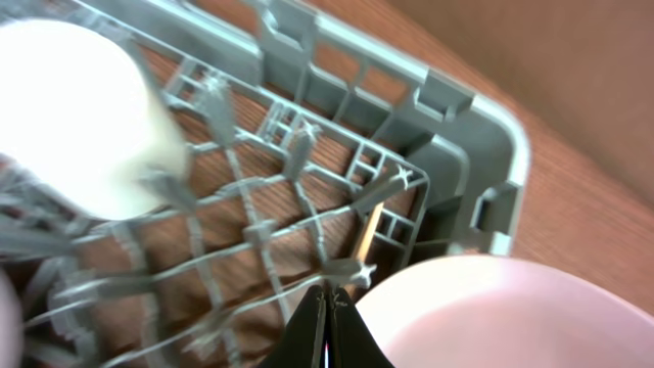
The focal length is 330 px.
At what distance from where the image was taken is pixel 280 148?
0.806 feet

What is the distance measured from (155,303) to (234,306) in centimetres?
4.9

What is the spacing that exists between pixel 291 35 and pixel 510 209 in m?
0.158

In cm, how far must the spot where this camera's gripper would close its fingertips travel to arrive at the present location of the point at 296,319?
2.5

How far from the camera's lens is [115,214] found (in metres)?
0.181

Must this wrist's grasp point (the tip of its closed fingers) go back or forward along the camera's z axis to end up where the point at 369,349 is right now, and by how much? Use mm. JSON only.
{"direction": "back", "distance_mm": 35}

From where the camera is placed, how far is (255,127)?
25.8 centimetres

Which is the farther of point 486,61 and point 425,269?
point 486,61

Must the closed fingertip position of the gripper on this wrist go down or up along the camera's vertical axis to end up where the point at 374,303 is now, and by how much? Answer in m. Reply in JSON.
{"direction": "down", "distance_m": 0.027}

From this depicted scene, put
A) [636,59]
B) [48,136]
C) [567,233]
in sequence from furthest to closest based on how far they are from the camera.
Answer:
1. [567,233]
2. [636,59]
3. [48,136]

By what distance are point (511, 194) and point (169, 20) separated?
0.239 meters

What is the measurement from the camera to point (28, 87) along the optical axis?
12.7 cm

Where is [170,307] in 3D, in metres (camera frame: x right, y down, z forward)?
(-0.104, 0.080, 0.216)

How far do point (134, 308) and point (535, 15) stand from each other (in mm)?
361

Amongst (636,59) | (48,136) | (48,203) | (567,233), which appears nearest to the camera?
(48,136)

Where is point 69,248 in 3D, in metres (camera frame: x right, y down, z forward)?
(-0.155, 0.038, 0.197)

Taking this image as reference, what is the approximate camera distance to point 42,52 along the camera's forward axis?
0.130 m

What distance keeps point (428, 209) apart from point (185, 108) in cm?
19.5

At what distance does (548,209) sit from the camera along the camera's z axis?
30.3 cm

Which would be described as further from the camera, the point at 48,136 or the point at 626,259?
the point at 626,259

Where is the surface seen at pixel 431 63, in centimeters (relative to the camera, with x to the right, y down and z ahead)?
(10.0, -11.7, 32.0)

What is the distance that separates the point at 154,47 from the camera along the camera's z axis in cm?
25.3

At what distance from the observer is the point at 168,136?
173 millimetres

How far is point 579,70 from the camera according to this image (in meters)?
0.273

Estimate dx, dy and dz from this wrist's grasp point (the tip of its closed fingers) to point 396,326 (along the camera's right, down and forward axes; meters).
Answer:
(0.034, 0.034, 0.064)

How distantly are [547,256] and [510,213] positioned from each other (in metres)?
0.158

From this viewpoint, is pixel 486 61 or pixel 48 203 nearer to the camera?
pixel 48 203
